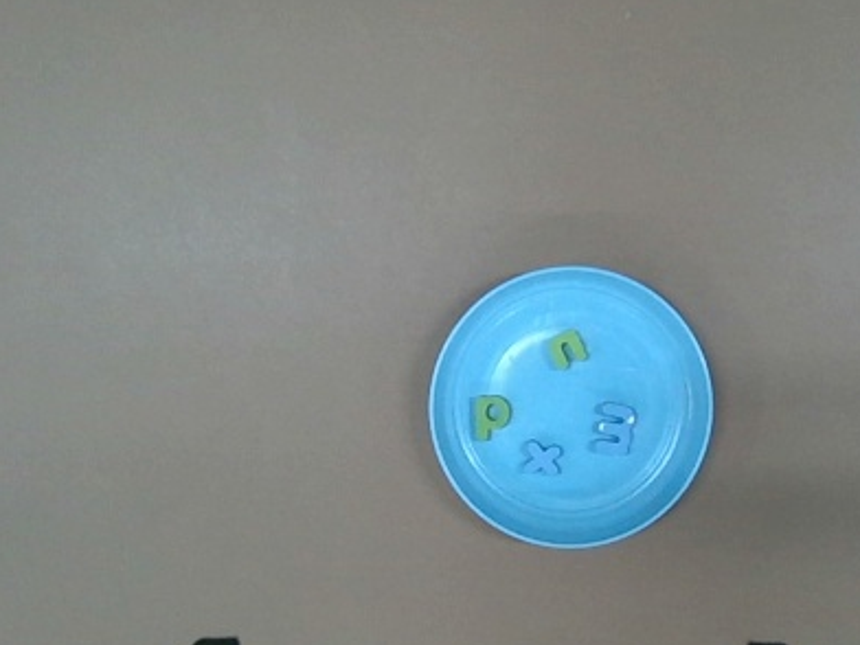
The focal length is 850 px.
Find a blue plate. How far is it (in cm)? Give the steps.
Position in the image: (661, 349)
Edges: (428, 406), (714, 406)
Size in the image = 714 - 428 = 286 px
Real size ≈ 20.1 cm
Distance = focal length · real size / size in the image = 850 · 20.1 / 286 = 59.7 cm
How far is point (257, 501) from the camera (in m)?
0.622
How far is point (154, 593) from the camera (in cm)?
62.6
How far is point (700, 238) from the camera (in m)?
0.618
